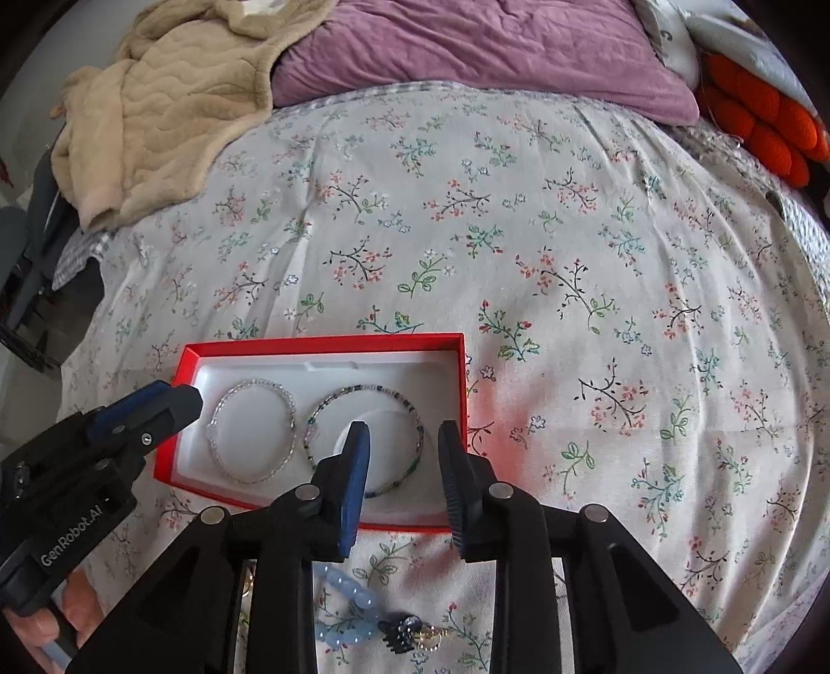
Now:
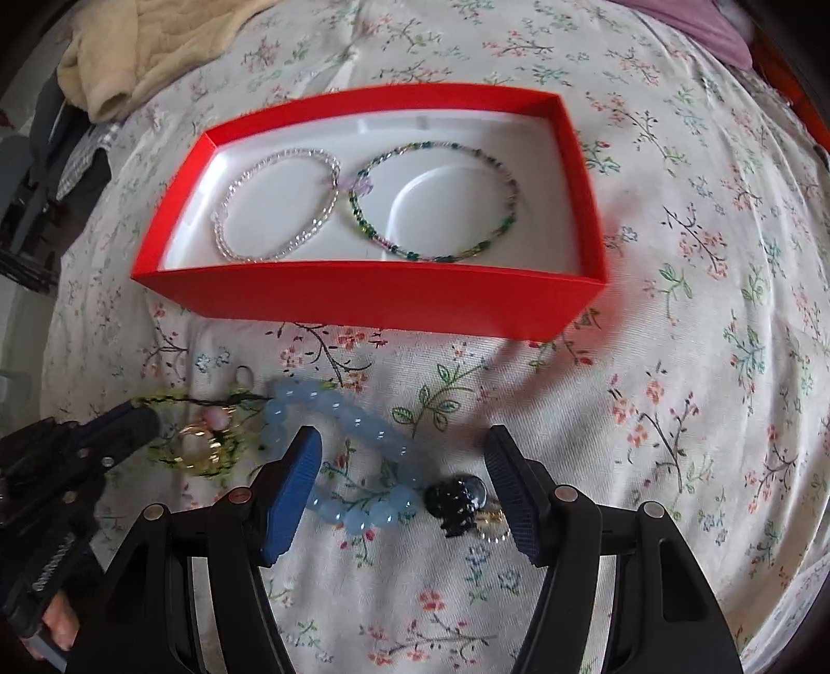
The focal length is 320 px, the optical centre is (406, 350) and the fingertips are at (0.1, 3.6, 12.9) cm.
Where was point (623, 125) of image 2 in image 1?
[549, 290]
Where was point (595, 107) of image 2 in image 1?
[523, 274]
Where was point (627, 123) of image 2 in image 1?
[554, 285]
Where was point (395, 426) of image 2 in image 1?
[355, 580]
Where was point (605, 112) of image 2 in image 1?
[533, 277]
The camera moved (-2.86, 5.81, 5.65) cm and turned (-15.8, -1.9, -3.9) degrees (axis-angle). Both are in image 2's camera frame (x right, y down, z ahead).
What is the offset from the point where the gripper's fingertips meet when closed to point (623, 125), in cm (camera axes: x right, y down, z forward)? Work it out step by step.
In image 1: (549, 290)
Lens distortion: too large to triangulate
Estimated depth ≈ 13.5 cm
Right of the camera ≈ 14.5 cm
Down from the camera ≈ -15.1 cm
From the fingertips = (right, down, depth) - fingertips = (14.5, -15.1, 13.5) - (0.1, 3.6, 12.9) = (14.4, -18.7, 0.6) cm
If I closed now, would that point be between the fingertips? no
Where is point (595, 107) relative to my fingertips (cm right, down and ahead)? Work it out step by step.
In image 1: (523, 274)
Lens distortion: too large to triangulate
Estimated depth ≈ 14.1 cm
Right of the camera ≈ 12.9 cm
Down from the camera ≈ -16.6 cm
From the fingertips = (right, down, depth) - fingertips = (12.9, -16.6, 14.1) - (0.1, 3.6, 12.9) = (12.8, -20.2, 1.2) cm
If I closed now, would that point be between the fingertips? no
